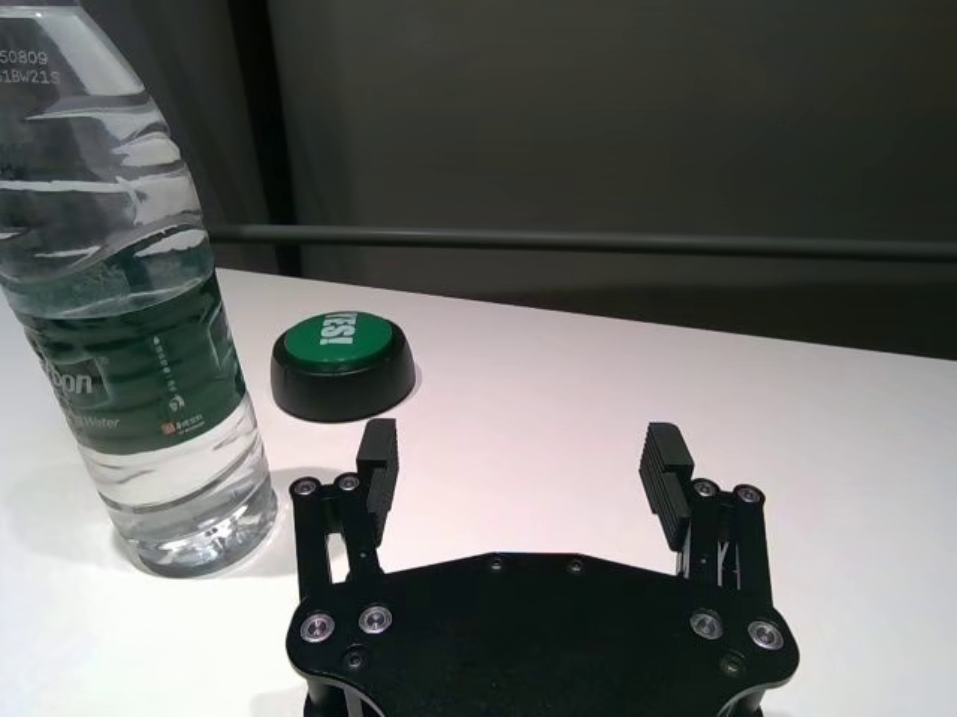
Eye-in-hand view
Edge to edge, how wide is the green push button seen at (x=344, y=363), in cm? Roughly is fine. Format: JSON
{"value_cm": 8}
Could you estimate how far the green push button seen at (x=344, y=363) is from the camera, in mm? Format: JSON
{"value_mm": 323}
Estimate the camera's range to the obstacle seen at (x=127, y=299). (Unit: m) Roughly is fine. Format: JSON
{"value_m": 0.17}
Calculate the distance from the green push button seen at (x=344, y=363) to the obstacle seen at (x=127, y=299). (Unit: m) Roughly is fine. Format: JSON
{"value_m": 0.16}
